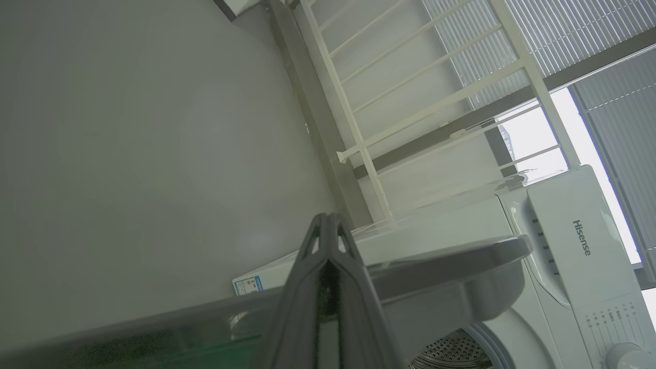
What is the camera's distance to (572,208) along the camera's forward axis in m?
0.35

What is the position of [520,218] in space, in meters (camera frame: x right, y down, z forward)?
(0.292, 0.060, 0.372)

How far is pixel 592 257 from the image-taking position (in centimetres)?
34.9

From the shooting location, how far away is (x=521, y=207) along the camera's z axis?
0.37 meters

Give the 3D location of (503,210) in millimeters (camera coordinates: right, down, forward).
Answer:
(270, 49, 379)

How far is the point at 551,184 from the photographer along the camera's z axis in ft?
1.18

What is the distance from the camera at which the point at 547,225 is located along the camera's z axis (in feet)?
1.19

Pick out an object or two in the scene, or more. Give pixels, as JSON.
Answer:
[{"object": "white barred metal railing", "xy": [351, 120]}]

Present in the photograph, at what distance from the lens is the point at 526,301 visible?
380 mm

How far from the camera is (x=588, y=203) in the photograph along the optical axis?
34.7 cm

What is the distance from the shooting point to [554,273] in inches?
14.42
